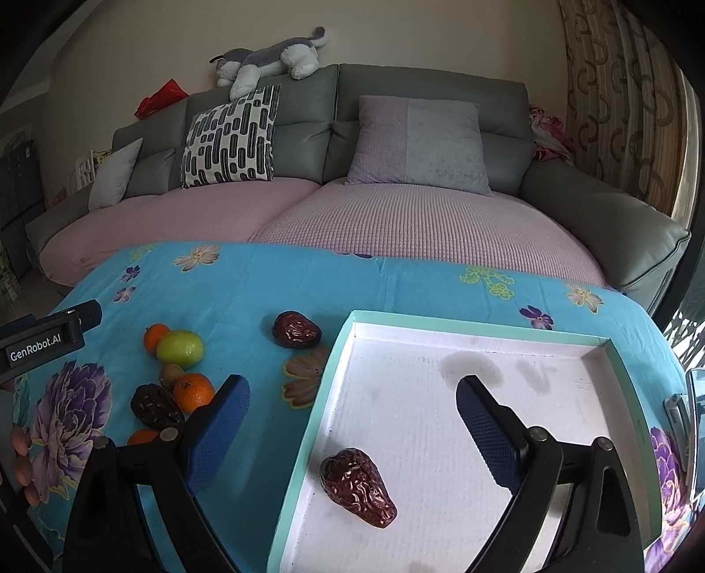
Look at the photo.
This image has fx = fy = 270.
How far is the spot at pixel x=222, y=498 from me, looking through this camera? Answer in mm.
131 mm
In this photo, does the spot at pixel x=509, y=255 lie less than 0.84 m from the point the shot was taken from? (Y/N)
Y
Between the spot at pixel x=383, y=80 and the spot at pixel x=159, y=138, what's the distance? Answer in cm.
113 cm
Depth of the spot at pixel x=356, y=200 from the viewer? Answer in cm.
55 cm
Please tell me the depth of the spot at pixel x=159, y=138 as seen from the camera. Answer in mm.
942 mm
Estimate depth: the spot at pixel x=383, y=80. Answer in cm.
76 cm
